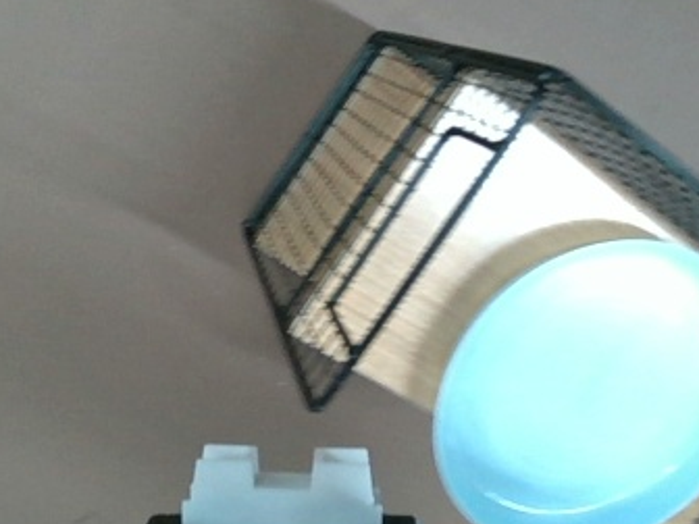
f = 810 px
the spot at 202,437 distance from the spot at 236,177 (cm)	19.2
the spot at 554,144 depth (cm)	39.8
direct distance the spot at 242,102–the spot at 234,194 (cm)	5.9
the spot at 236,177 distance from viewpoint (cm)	52.6
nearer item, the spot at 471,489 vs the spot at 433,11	spot at 471,489
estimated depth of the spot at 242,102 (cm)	51.2
